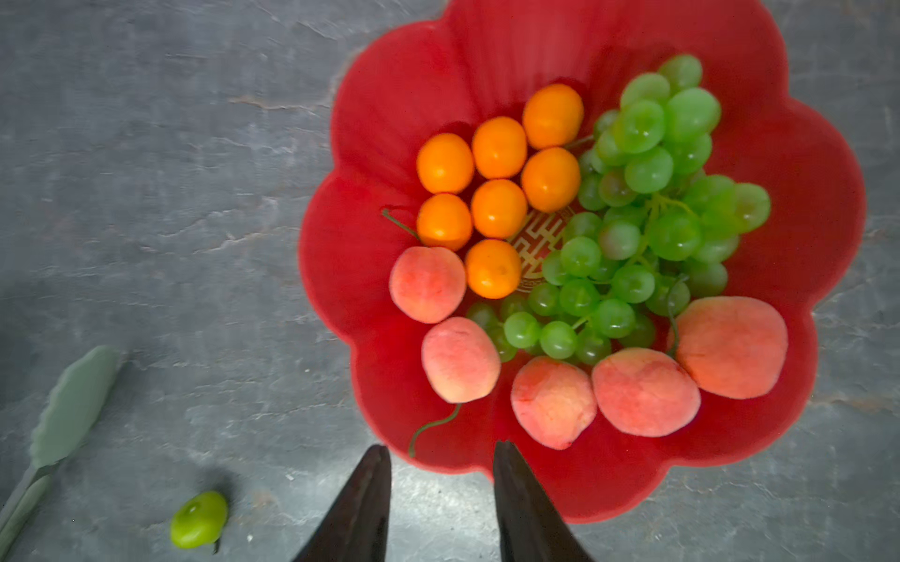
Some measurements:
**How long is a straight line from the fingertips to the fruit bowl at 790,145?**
195 mm.

